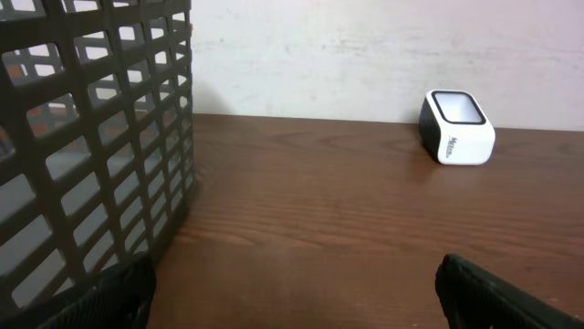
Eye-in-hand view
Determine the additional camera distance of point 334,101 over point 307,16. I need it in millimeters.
79 mm.
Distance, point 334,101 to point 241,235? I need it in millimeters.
The distance is about 362 mm.
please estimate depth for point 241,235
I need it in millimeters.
Somewhere near 334 mm.
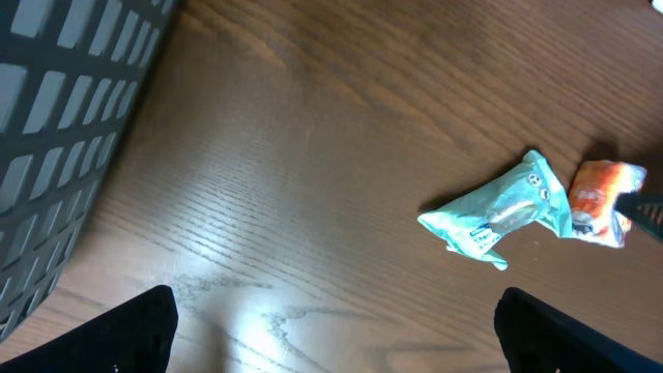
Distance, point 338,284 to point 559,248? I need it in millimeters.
The distance is about 231 mm.
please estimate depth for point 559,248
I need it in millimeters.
Somewhere near 342 mm.
